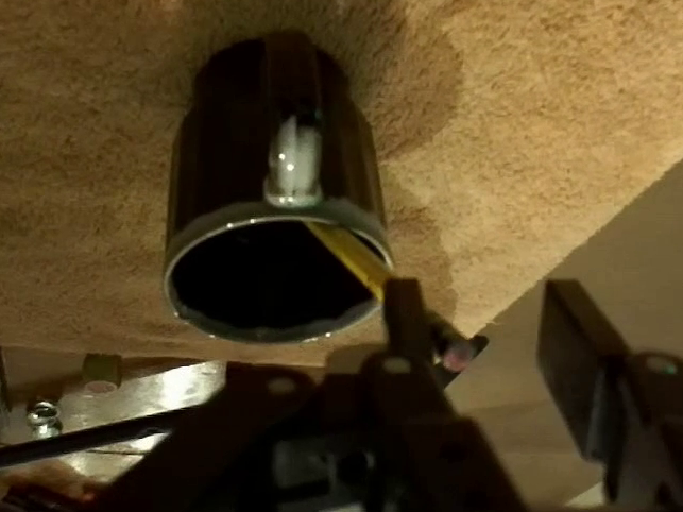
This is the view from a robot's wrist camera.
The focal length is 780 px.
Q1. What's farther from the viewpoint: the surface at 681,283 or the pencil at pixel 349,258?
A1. surface at 681,283

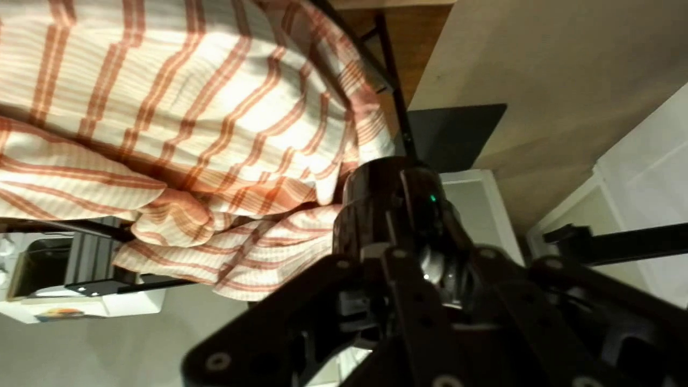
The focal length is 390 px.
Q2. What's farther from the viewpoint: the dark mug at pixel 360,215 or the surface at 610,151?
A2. surface at 610,151

